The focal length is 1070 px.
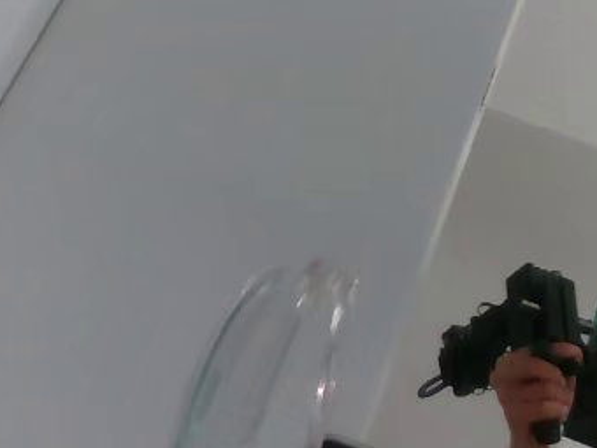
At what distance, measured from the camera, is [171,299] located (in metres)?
0.83

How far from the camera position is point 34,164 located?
0.86 metres

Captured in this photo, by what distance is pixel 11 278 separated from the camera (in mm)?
830

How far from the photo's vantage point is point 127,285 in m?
0.83

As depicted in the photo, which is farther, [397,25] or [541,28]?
[541,28]

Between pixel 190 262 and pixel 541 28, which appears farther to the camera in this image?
pixel 541 28

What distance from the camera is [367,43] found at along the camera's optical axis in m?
0.91

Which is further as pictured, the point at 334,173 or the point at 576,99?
the point at 576,99

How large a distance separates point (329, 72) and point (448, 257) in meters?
0.96

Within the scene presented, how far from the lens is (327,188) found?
85.8 cm

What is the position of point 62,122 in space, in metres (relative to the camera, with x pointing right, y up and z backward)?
(-0.194, 0.084, -0.875)

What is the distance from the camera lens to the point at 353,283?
0.83 m

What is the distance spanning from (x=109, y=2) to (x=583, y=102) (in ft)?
3.97

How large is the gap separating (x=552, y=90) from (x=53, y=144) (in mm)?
1261

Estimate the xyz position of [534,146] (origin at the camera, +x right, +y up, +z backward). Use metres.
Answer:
(0.416, 0.137, -1.887)

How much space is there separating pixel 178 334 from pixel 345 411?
0.452 feet

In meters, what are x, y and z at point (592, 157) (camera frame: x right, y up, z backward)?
(0.515, 0.118, -1.878)

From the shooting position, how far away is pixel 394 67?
2.949ft

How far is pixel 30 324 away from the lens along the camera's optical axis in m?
0.82

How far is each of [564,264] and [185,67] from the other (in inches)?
42.21

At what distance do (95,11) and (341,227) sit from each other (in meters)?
0.29
